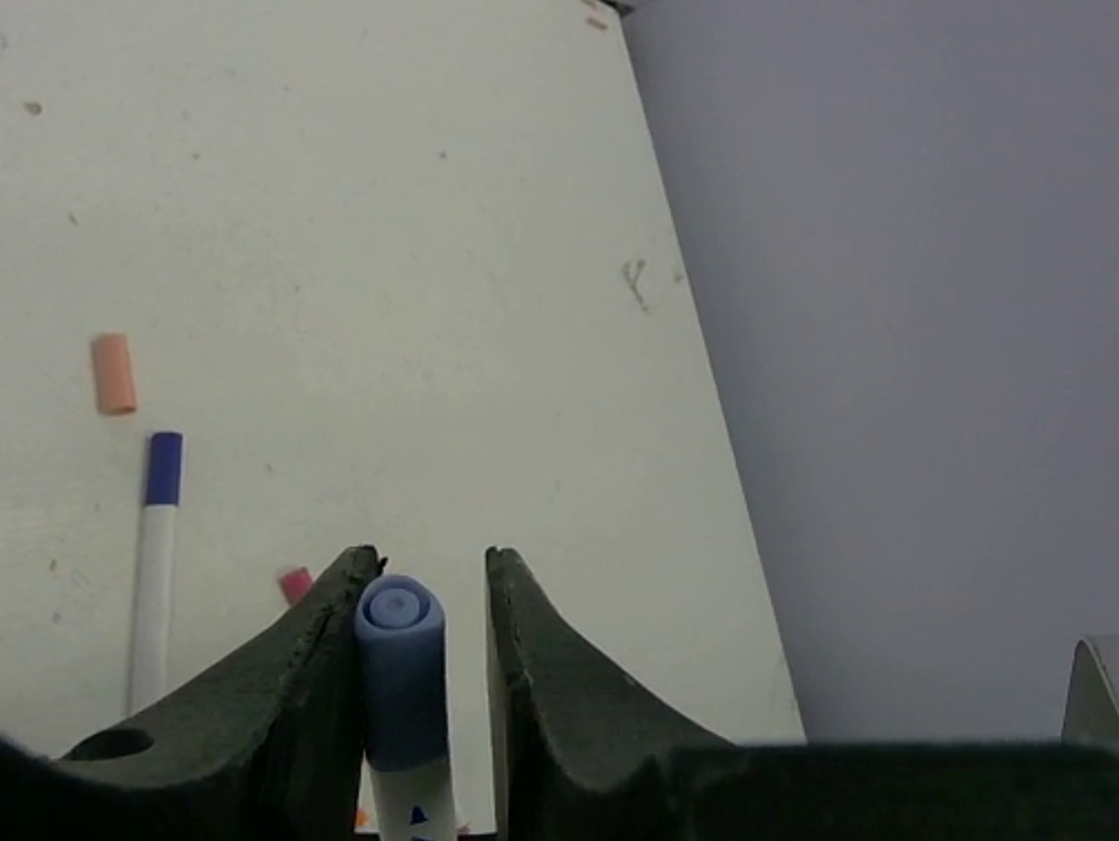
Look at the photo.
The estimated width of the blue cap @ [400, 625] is 0.4 in.
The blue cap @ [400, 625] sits 4.6 in from the camera.
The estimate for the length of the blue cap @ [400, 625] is 1.1 in.
